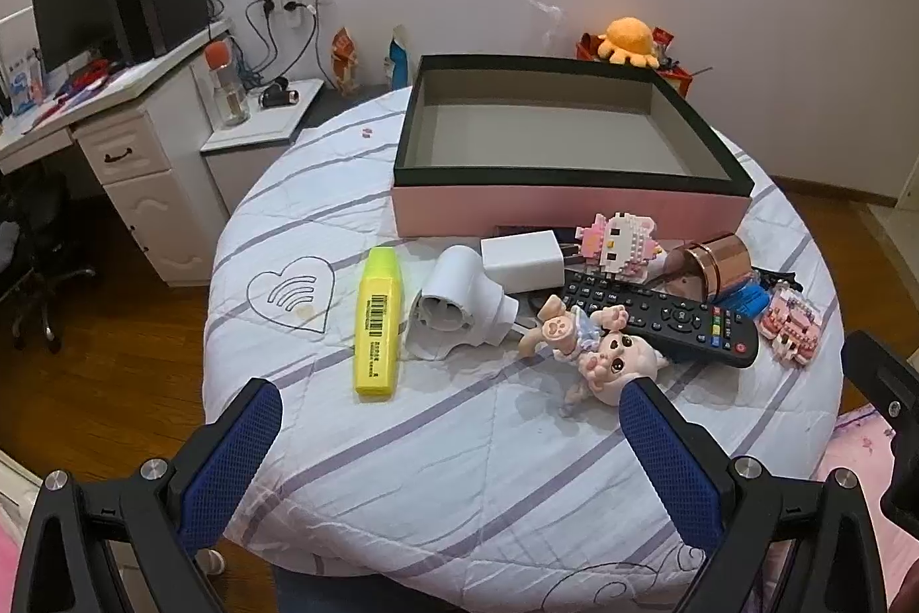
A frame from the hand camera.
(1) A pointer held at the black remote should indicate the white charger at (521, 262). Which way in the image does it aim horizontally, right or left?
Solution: left
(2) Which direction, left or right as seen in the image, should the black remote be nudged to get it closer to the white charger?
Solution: left
